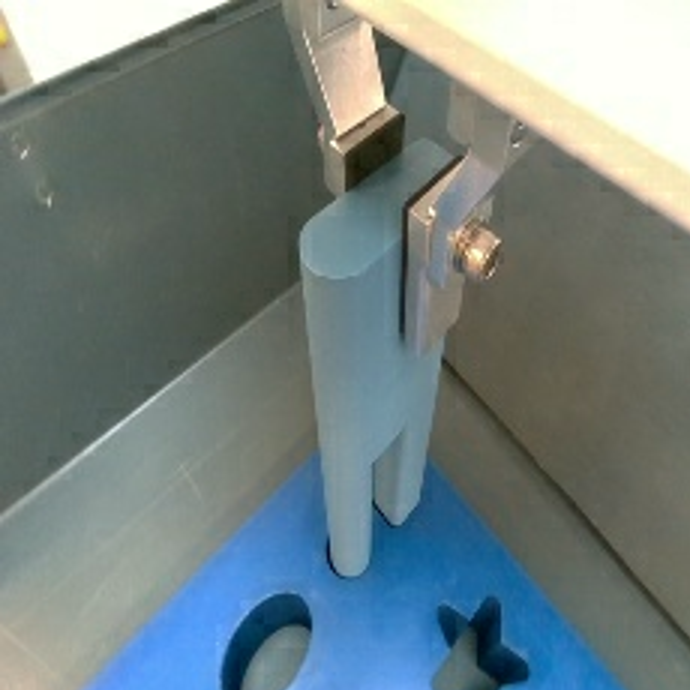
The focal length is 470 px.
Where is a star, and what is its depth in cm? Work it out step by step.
Position in the image: (493, 664)
Endpoints: (444, 661), (527, 669)
Apparent size = √((527 - 444)² + (669 - 661)²) = 83 px
Physical size ≈ 3.9 cm
Distance = focal length × physical size / apparent size = 470 × 3.9 / 83 = 22.1 cm
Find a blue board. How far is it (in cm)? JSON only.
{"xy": [379, 637], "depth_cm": 21.8}
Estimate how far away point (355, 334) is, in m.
0.132
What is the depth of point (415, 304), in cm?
13.6
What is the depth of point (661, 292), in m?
0.268
